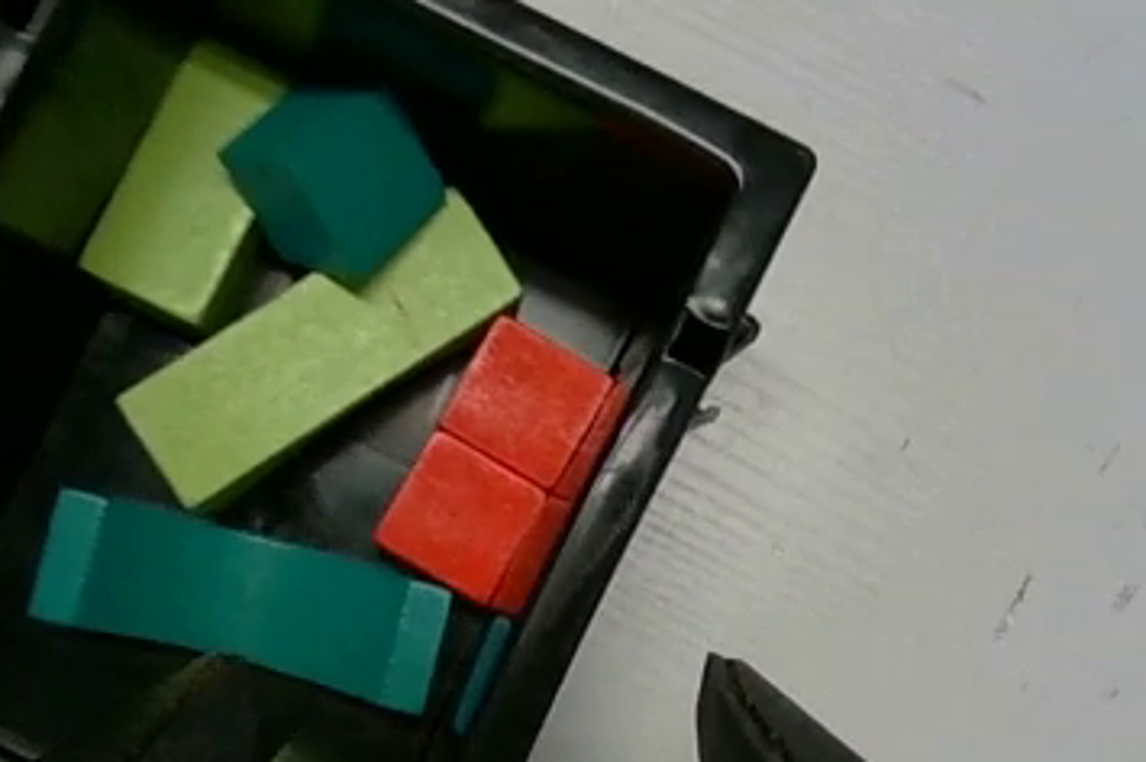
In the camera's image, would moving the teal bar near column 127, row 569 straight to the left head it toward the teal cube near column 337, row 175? no
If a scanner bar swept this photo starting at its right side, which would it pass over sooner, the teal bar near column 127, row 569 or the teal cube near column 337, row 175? the teal cube
